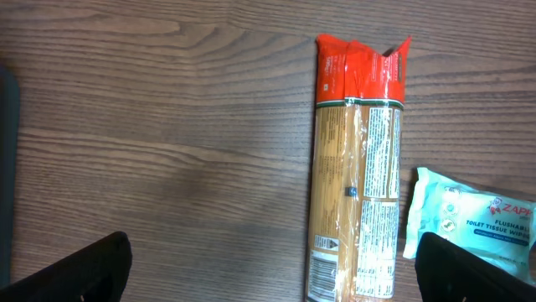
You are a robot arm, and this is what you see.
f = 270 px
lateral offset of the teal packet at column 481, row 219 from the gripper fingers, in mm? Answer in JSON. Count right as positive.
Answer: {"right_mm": 204}
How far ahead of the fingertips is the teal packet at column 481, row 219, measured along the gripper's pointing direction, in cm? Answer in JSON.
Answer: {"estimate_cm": 13.4}
